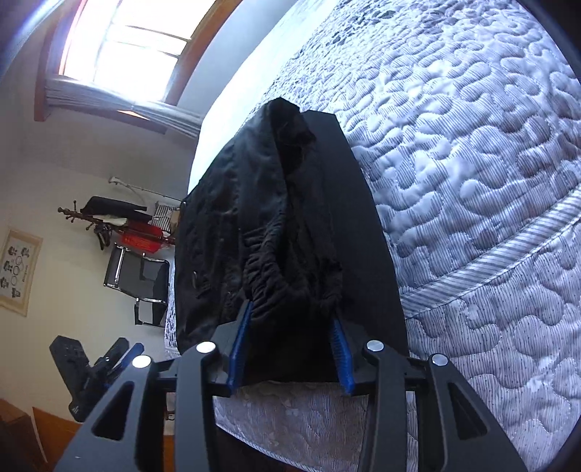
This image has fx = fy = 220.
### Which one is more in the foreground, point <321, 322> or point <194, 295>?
point <321, 322>

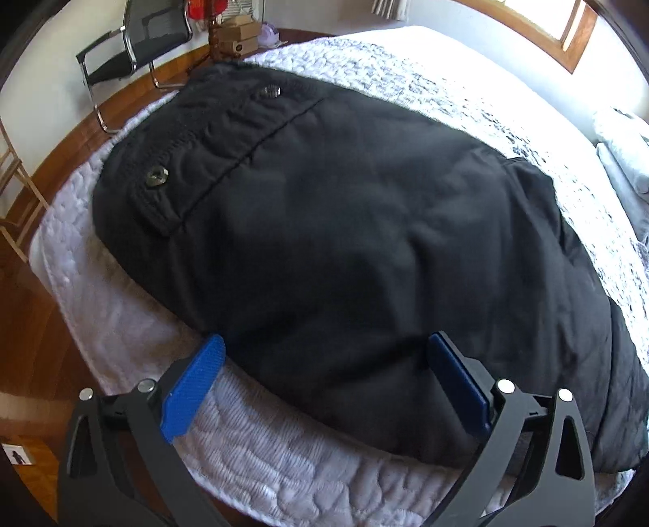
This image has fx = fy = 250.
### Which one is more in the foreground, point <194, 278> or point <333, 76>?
point <194, 278>

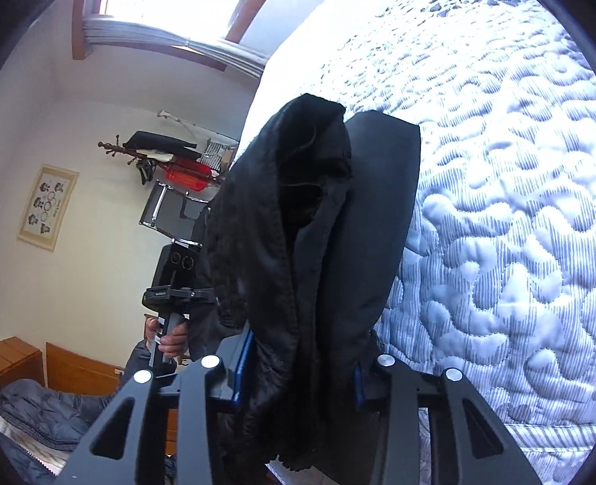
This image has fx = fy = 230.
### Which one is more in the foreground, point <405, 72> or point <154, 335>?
point <405, 72>

